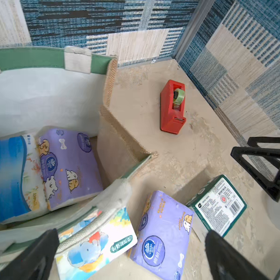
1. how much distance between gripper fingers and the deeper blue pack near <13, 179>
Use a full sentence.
The deeper blue pack near <13, 179> is located 26.4 centimeters from the end effector's fingertips.
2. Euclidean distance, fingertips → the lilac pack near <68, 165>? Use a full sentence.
The gap between the jaw tips and the lilac pack near <68, 165> is about 22.3 centimeters.
